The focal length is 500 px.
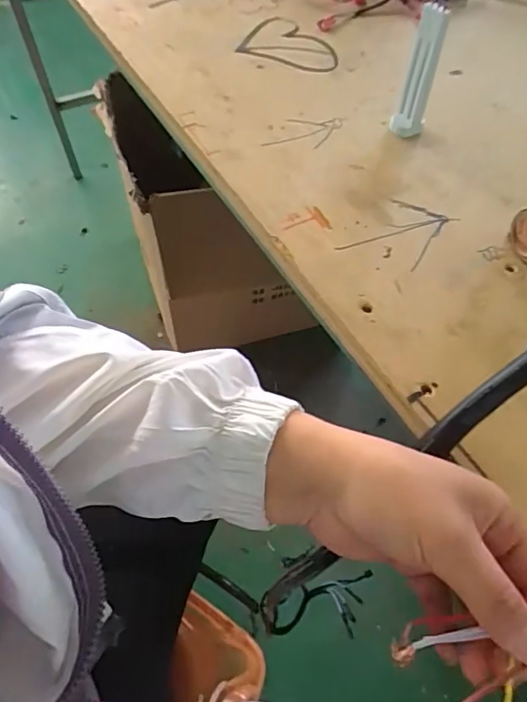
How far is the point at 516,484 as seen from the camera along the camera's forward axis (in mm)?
261

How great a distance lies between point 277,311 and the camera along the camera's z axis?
1077 millimetres

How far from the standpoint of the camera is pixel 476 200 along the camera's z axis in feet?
1.281

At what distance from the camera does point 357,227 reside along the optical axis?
14.49 inches

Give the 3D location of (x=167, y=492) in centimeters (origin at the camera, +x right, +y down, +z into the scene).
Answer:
(-4.6, 6.8, 24.5)

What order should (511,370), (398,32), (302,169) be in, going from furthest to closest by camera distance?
(398,32)
(302,169)
(511,370)

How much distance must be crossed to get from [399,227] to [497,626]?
26.5cm

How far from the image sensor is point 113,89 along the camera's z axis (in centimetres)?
94.7

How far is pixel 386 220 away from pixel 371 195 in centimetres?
2.7

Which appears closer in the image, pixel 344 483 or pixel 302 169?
pixel 344 483

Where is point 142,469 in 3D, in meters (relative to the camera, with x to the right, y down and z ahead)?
(-0.057, 0.055, 0.238)

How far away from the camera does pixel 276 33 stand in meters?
0.536

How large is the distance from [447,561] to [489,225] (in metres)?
0.267

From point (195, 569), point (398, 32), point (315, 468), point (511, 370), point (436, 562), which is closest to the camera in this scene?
point (436, 562)

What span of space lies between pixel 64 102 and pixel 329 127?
1139 mm

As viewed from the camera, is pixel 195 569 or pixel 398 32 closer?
pixel 195 569

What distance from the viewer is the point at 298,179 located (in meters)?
0.398

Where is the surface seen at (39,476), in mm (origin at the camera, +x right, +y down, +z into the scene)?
(-90, 50, 206)

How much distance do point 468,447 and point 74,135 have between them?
1.441m

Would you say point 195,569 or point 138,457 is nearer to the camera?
point 138,457

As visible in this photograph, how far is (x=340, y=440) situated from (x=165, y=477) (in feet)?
0.275

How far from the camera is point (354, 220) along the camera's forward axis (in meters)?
0.371

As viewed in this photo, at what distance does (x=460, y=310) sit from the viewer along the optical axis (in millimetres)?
325
